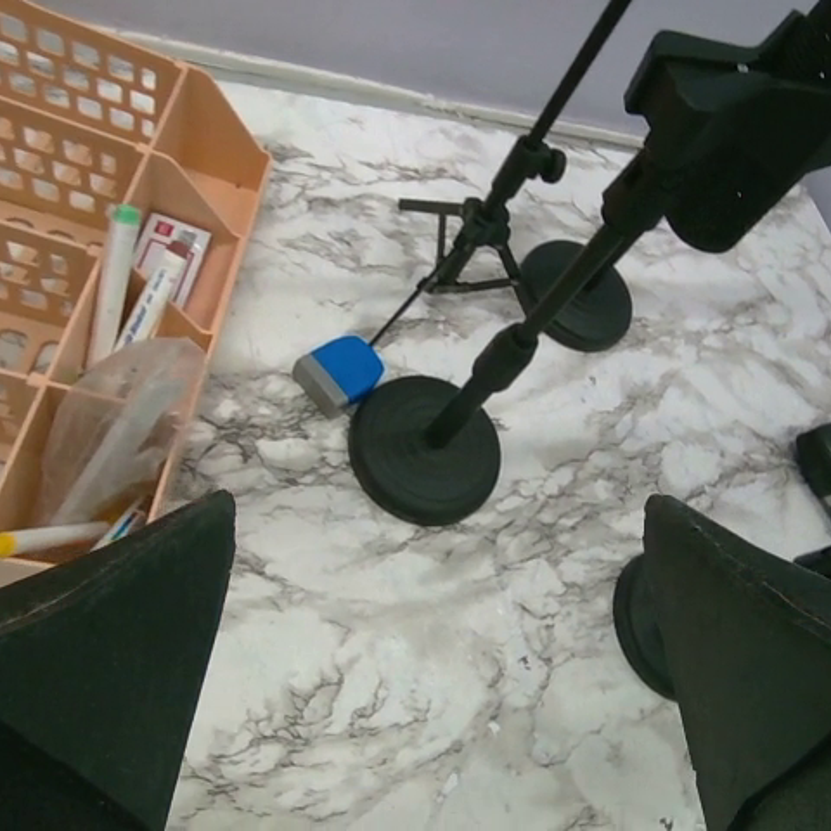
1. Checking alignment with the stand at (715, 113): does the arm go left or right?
Right.
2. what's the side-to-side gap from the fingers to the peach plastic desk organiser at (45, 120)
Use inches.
9 inches to the left.
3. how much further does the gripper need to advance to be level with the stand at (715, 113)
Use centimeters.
13 centimeters.
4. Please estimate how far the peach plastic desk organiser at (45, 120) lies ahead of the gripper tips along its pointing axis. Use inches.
11 inches.
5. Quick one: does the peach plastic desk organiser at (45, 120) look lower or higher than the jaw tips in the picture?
Higher.
